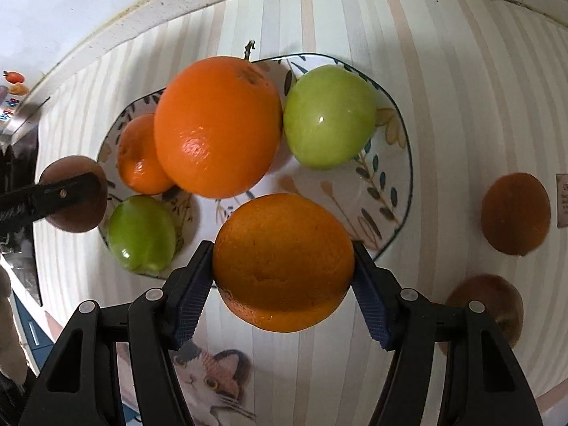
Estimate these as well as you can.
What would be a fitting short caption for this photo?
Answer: Robot gripper holding an orange above a fruit plate
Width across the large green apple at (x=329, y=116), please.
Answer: Just about 1.9 inches.
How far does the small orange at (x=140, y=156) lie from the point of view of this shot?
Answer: The depth is 5.9 inches.
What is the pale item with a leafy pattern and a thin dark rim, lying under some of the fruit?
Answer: A plate
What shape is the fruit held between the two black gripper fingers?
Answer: It is round, like a slightly flattened ball.
